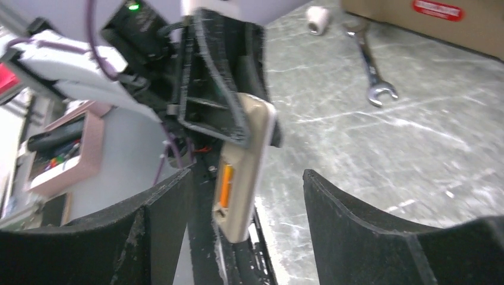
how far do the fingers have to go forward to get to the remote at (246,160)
roughly 3.9 cm
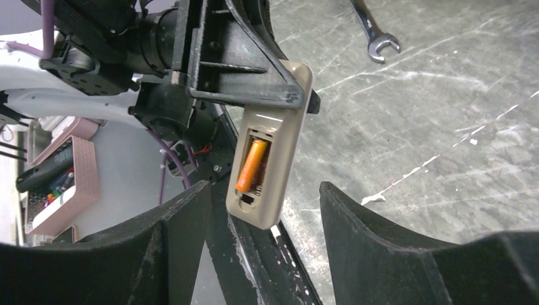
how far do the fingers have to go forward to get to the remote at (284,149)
roughly 5.1 cm
